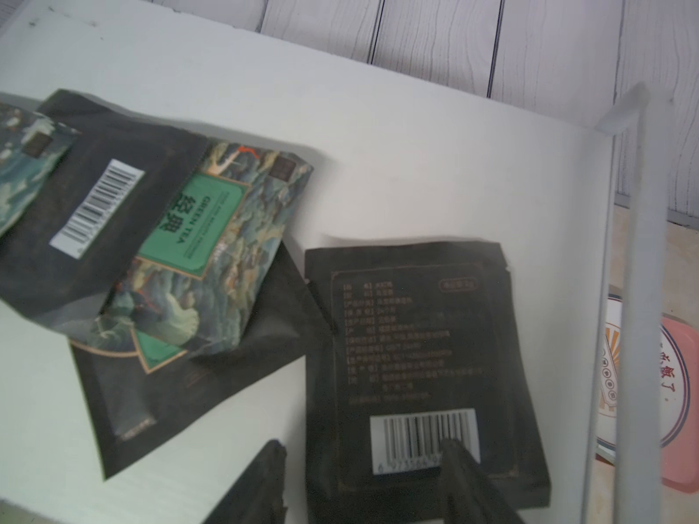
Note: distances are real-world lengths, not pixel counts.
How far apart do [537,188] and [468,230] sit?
0.121 feet

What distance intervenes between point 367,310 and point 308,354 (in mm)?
25

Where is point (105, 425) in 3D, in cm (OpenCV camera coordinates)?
(-7.9, 5.0, 9.7)

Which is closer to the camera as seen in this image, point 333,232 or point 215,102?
point 333,232

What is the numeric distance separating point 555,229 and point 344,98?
0.353ft

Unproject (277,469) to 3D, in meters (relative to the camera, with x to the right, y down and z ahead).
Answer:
(-0.020, 0.055, 0.082)

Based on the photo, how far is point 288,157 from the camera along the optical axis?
4.71 inches

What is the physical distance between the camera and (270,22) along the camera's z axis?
0.463 metres

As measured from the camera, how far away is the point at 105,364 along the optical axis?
102mm

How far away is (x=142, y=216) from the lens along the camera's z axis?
4.36 inches

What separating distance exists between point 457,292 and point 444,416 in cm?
3.9

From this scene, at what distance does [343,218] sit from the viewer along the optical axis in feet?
0.399

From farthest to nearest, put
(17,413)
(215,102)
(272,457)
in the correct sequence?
(215,102) → (17,413) → (272,457)

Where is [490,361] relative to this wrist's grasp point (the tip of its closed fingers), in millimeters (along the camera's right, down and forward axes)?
(42, -24, 4)

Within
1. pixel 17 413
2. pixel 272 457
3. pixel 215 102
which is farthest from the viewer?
pixel 215 102

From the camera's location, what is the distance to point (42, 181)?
0.395 feet

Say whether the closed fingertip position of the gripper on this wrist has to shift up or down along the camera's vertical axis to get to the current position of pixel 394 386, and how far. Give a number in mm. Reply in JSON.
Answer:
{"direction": "up", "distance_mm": 18}

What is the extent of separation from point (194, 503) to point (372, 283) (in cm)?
8.7

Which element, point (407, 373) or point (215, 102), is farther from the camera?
point (215, 102)

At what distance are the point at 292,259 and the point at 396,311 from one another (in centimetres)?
4.3

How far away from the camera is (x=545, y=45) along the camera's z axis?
1.218 feet

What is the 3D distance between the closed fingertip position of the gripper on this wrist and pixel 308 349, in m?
0.035

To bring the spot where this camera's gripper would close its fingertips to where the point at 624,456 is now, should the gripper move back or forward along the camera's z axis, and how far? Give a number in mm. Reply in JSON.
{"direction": "back", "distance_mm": 19}

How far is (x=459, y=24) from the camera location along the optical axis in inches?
15.12

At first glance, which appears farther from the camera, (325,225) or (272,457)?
(325,225)

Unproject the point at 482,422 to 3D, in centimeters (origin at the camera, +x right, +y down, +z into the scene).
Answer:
(4.3, 4.8, 9.0)

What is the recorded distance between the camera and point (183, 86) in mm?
144
